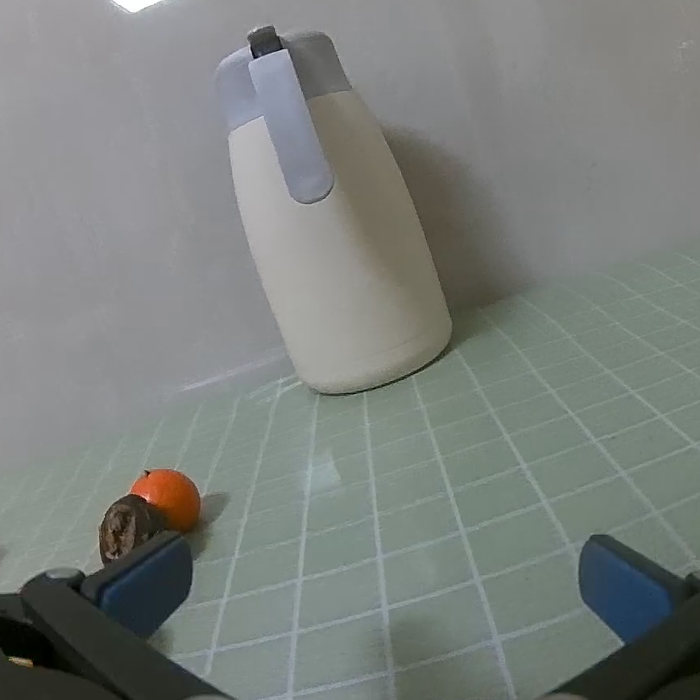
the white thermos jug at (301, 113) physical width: 117 millimetres
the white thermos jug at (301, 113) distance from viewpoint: 321 millimetres
